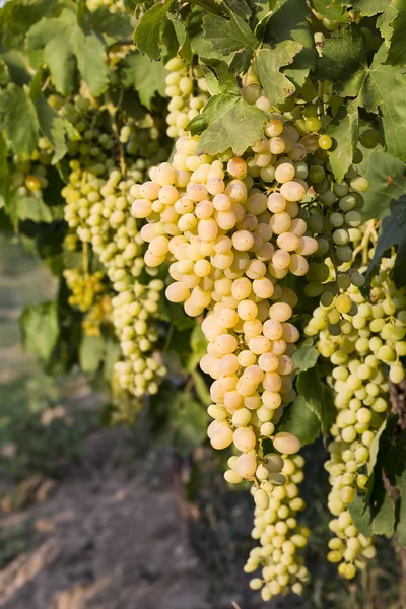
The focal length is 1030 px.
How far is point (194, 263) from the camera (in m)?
0.821
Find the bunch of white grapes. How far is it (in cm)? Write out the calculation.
Location: (232, 283)
Endpoints: (196, 137), (263, 505)
Apparent size = sqrt((263 - 196)^2 + (505 - 137)^2) = 374 px
True size: about 30.0 cm
Distance = focal length * true size / apparent size = 1030 * 30.0 / 374 = 82.6 cm
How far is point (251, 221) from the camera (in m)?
0.815
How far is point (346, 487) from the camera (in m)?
1.036
